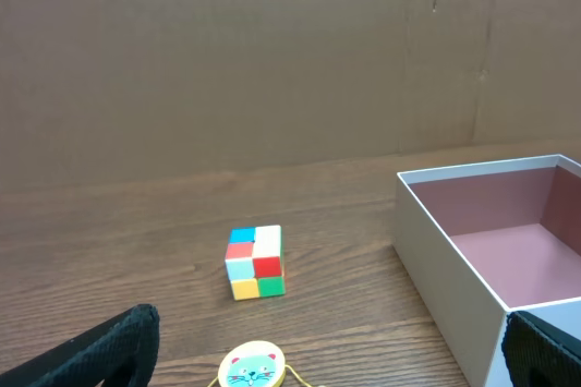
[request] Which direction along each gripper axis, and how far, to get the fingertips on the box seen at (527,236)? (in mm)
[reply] right: 226 mm / down: 149 mm / forward: 279 mm
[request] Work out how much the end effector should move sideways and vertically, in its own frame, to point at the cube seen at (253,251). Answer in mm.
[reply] left: 72 mm / down: 114 mm
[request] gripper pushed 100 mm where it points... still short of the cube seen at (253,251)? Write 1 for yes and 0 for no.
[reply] 1
